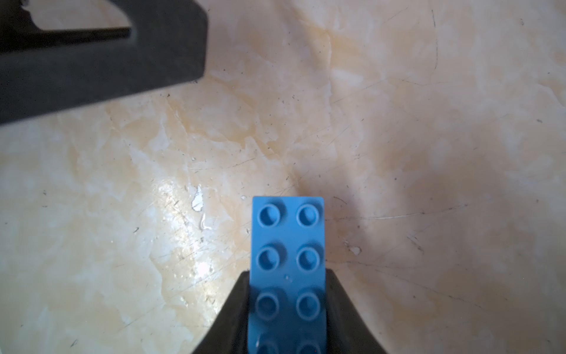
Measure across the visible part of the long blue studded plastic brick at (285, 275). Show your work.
Actual size ≈ 3.1 cm
Edge pixels: (250, 275), (325, 275)
Size in pixels = 325 - 250 = 75 px
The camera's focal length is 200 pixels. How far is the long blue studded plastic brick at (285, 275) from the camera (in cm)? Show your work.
Depth = focal length * actual size / size in pixels = 200 * 3.1 / 75 = 8.3 cm
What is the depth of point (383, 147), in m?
0.150
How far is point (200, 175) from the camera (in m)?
0.146
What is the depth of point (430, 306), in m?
0.139
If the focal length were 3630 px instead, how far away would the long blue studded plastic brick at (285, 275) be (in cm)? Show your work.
Depth = focal length * actual size / size in pixels = 3630 * 3.1 / 75 = 150.0 cm
